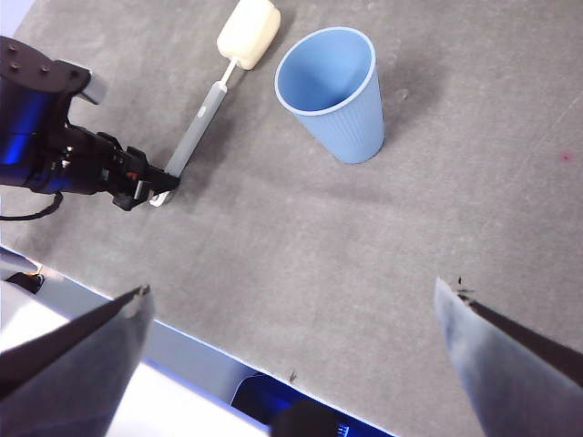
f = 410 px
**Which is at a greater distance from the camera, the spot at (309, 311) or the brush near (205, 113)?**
the brush near (205, 113)

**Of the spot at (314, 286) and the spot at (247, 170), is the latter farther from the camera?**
yes

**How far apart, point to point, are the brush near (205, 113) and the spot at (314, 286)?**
roughly 25.3 centimetres

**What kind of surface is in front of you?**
It is a flat, grey surface with a few small marks on it.

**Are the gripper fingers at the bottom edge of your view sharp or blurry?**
Blurry

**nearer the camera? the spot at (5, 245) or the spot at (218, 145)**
the spot at (218, 145)

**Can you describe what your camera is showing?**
A black robotic gripper on the left is holding a grey-handled brush with a cream-coloured head next to a blue ribbed cup on a grey surface, with my own blurry gripper fingers at the bottom.

